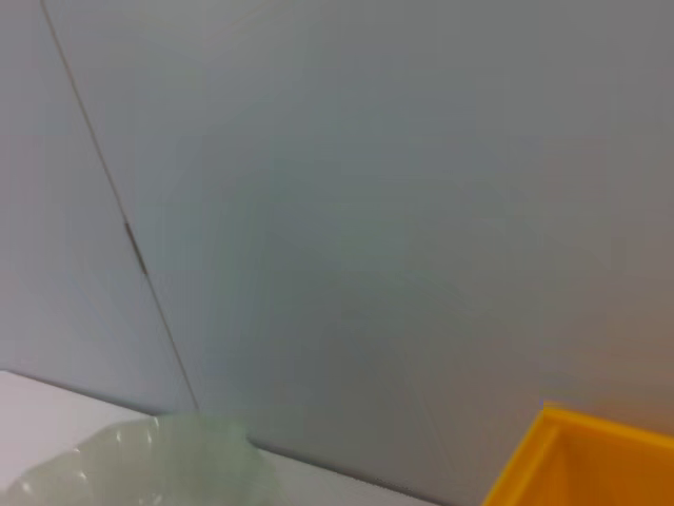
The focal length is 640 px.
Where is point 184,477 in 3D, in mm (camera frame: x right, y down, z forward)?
(-123, 172, 498)

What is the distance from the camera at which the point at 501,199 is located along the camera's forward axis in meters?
0.326

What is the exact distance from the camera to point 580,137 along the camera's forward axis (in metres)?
0.292

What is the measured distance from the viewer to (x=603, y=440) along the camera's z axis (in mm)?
341

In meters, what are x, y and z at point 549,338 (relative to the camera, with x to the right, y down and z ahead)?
(0.112, 0.046, 0.350)

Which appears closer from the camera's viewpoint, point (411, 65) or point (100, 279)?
point (411, 65)

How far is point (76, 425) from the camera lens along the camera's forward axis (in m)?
0.632

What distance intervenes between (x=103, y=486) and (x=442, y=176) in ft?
1.185

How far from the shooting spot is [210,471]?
48.6cm

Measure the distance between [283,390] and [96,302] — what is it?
21.0 centimetres

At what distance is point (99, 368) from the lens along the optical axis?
646 millimetres

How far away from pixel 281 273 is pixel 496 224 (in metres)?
0.164

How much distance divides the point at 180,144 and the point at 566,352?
27.6cm

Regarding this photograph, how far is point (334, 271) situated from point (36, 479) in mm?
281

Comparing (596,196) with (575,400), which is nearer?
(596,196)

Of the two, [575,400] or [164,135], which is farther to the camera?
[164,135]

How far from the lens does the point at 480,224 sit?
1.111ft

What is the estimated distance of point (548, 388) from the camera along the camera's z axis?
366 millimetres

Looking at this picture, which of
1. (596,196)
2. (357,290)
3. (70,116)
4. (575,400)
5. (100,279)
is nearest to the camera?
(596,196)

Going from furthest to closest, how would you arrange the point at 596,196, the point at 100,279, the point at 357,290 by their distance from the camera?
the point at 100,279 → the point at 357,290 → the point at 596,196

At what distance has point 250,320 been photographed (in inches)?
18.96

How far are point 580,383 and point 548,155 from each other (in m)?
0.132

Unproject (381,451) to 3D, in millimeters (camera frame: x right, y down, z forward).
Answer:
(28, 144, 467)
